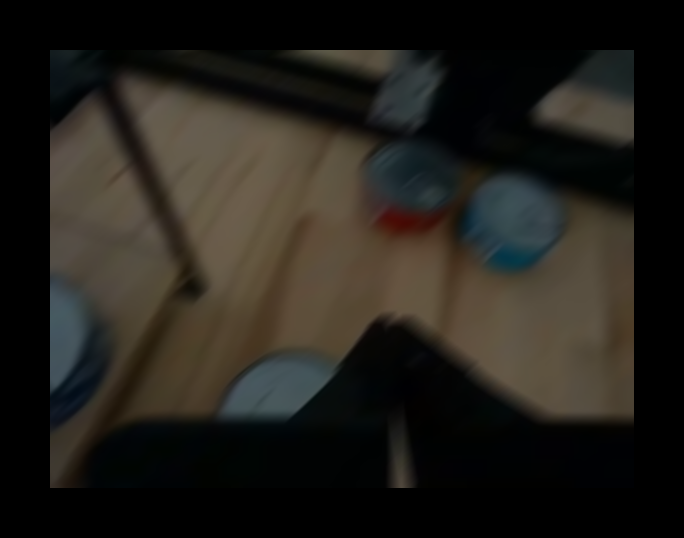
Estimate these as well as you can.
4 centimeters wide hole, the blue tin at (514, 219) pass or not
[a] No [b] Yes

[a]

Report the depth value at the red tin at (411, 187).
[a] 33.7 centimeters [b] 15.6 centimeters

[a]

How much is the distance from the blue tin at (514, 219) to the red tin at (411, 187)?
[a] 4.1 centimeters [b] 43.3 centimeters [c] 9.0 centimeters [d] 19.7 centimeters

[c]

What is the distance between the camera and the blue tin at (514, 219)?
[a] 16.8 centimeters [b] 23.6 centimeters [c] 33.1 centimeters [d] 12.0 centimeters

[c]

